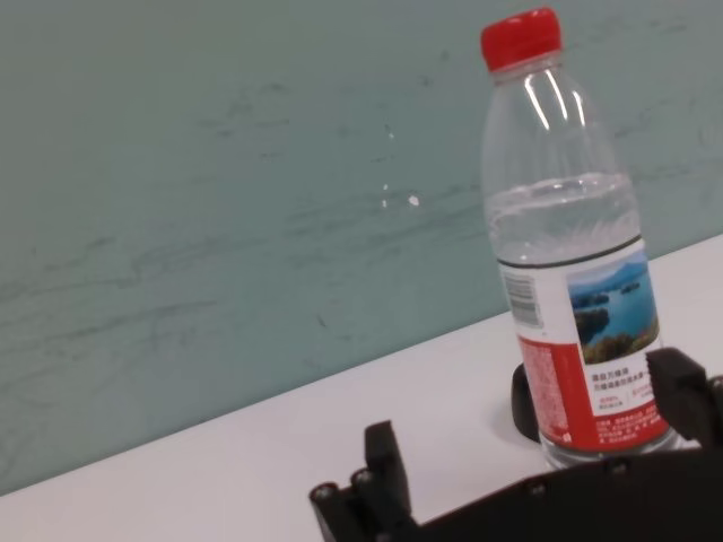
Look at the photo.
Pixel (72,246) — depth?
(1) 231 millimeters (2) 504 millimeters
(2)
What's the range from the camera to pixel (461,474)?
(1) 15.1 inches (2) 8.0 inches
(1)
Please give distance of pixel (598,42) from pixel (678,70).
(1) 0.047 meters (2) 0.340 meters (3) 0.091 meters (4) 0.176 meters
(3)
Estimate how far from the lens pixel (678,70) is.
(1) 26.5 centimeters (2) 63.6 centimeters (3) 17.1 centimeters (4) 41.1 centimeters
(2)
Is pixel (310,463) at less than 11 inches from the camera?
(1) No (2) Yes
(1)
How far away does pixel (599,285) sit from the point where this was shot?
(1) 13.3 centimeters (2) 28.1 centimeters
(2)
